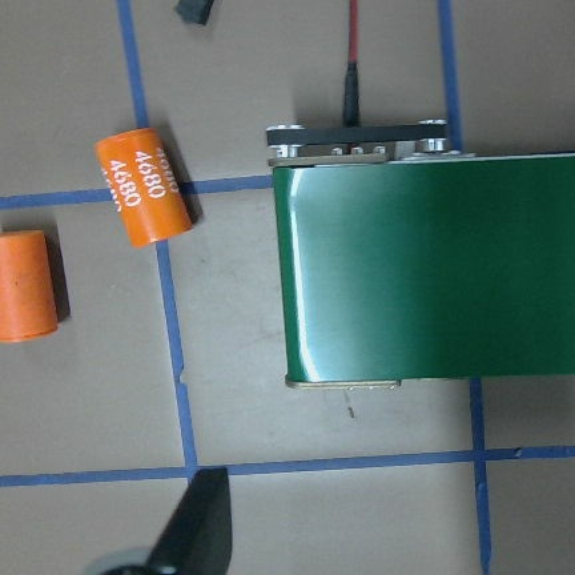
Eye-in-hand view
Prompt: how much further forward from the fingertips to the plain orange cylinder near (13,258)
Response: The plain orange cylinder near (13,258): 30.4 cm.

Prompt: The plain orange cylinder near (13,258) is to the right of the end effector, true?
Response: nope

